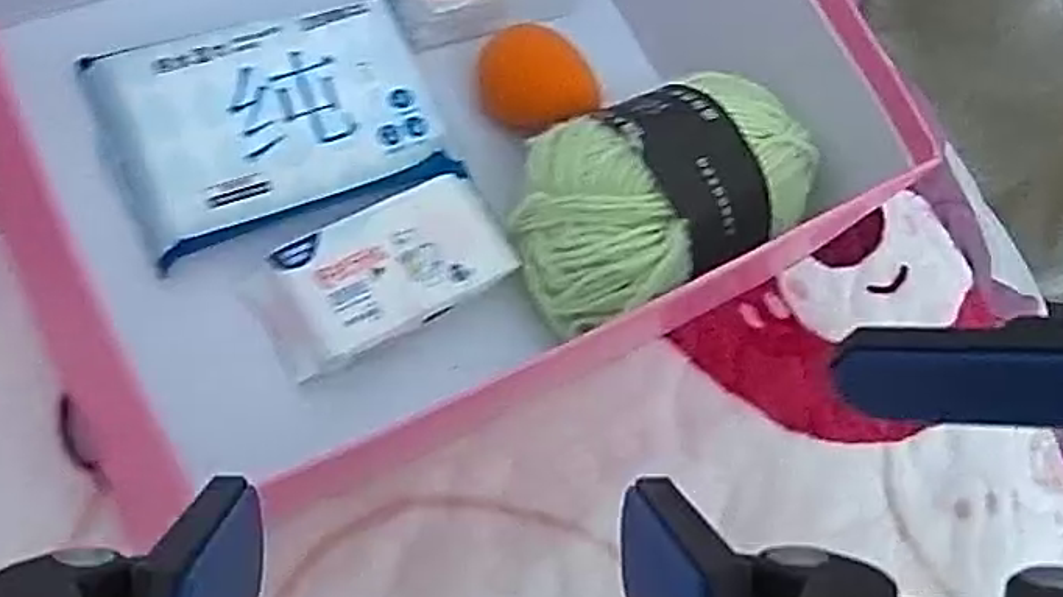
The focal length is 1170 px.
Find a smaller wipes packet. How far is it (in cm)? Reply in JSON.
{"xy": [382, 278], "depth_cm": 38.9}
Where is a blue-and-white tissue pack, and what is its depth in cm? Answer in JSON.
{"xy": [265, 130], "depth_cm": 40.0}
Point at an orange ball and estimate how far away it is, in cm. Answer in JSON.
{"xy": [533, 75], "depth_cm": 43.1}
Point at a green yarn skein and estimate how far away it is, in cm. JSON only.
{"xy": [663, 192], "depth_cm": 38.6}
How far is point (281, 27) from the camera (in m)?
0.417
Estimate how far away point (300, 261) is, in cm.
38.0
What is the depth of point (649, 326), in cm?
34.2
